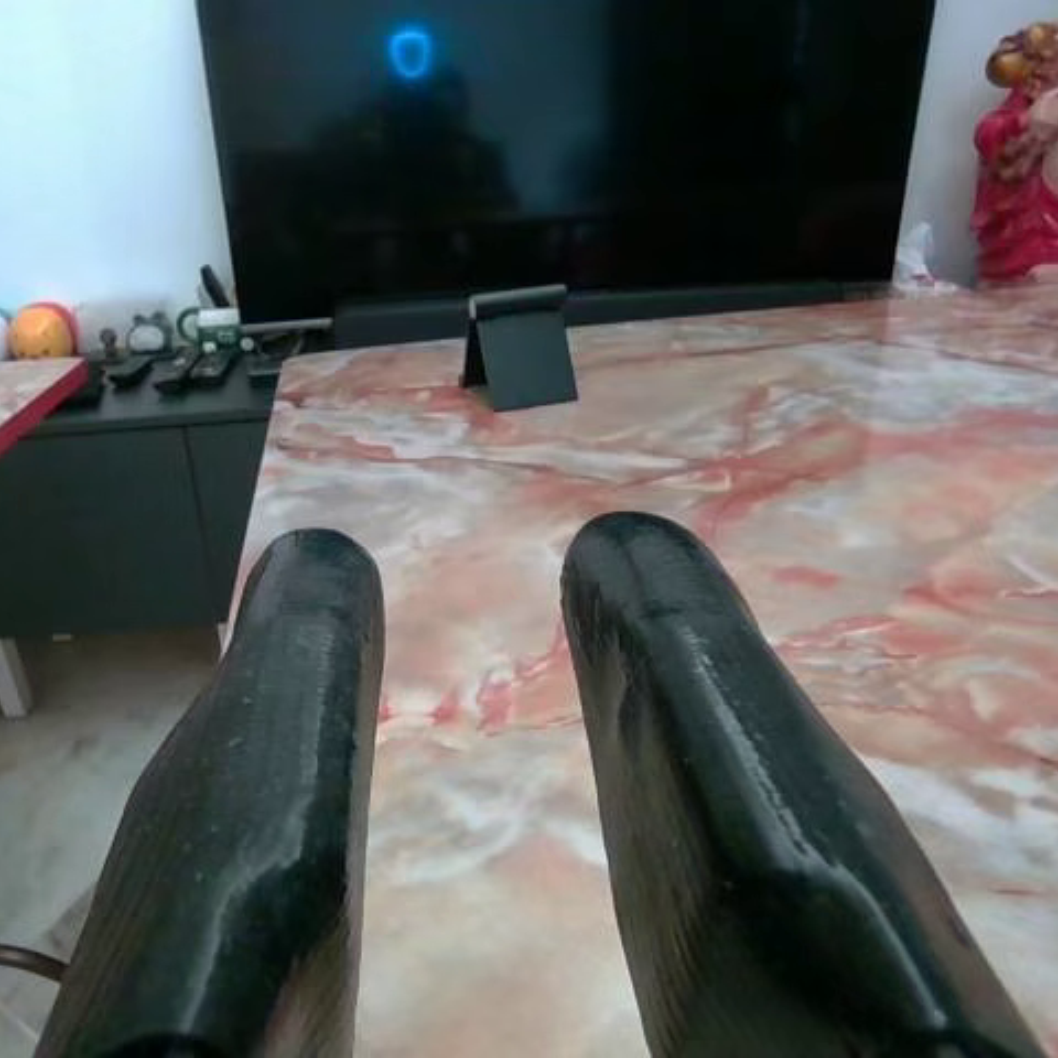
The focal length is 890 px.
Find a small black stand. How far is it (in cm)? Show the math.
Position in the image: (516, 358)
Opposite edges: (508, 293), (521, 409)
Apparent size = sqrt((521 - 508)**2 + (409 - 293)**2) = 117 px
True size ~ 8.4 cm
Distance from the camera = focal length * true size / apparent size = 890 * 8.4 / 117 = 63.9 cm
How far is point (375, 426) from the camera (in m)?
0.63
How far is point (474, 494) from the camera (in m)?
0.50
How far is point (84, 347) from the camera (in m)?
1.56
